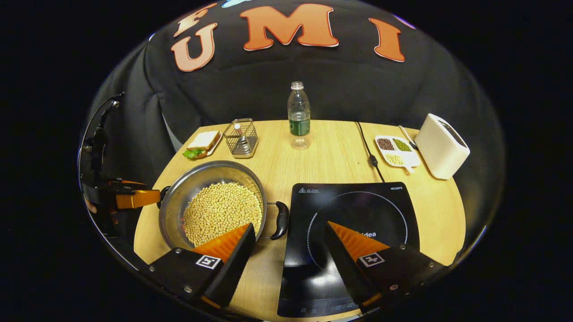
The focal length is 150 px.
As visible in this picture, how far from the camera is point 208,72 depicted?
443 mm

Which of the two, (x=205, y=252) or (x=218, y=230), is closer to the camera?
(x=205, y=252)

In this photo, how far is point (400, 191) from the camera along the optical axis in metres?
0.241

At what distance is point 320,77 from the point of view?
463mm

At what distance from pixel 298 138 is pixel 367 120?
42.8cm

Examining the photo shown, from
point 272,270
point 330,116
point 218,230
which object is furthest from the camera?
point 330,116

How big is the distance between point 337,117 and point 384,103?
25.7 cm

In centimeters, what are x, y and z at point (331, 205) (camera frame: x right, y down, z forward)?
(8.2, 8.8, 24.8)

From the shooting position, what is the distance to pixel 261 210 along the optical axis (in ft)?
0.900

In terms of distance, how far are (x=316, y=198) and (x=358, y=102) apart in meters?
0.538

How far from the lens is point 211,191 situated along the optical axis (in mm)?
324

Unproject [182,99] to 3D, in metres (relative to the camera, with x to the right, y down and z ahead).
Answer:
(-0.594, -0.419, 0.559)

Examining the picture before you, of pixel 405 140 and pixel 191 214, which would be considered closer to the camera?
pixel 191 214

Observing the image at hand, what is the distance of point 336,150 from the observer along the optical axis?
441 mm

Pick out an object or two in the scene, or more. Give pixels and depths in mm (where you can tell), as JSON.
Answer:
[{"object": "cooktop", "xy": [358, 223], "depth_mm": 209}, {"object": "white box-shaped appliance", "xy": [441, 145]}, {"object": "water bottle", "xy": [299, 114]}, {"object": "pot", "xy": [210, 172], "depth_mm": 324}]

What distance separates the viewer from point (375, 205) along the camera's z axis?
0.753 ft

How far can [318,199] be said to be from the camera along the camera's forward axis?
0.858 ft

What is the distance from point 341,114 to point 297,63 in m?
0.331
